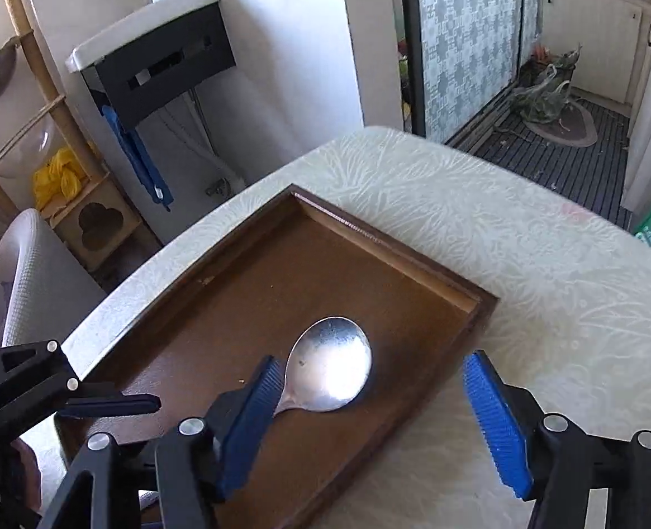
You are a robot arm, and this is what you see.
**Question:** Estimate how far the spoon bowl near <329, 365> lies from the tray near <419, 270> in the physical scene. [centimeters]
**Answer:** Around 7.8 cm, point to point.

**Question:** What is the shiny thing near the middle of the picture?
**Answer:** A metal spoon

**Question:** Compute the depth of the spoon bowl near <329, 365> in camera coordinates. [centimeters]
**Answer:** Somewhere near 16.9 cm.

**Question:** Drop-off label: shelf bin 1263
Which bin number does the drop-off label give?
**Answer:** The label gives bin number 1263.

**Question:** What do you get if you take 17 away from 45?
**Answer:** 28

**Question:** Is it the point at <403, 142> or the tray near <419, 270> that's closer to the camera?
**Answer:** I'd say the tray near <419, 270>.

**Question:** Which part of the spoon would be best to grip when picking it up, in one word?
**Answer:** Handle

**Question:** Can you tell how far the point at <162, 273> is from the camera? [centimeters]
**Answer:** It's about 28.0 cm away.

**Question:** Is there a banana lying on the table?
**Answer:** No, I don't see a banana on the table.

